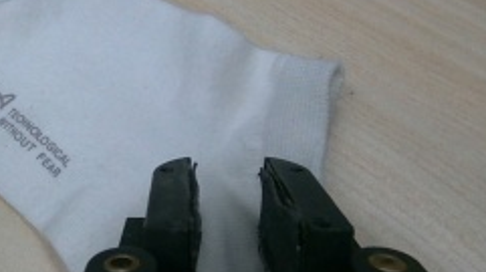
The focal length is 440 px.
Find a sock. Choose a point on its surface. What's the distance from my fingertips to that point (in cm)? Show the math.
Where the fingertips would meet: at (223, 192), depth: about 11.2 cm
Sock: at (75, 83), depth: about 13.8 cm
Ahead = object depth - fingertip depth = 13.8 - 11.2 = 2.6 cm
Right of the fingertips: about -4.4 cm
Down from the fingertips: about -3.3 cm
Straight-line distance = sqrt(ahead^2 + right^2 + down^2) = sqrt(2.6^2 + (-4.4)^2 + (-3.3)^2) = 6.1 cm
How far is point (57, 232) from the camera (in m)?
0.122
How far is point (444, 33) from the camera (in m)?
0.129
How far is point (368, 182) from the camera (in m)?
0.115
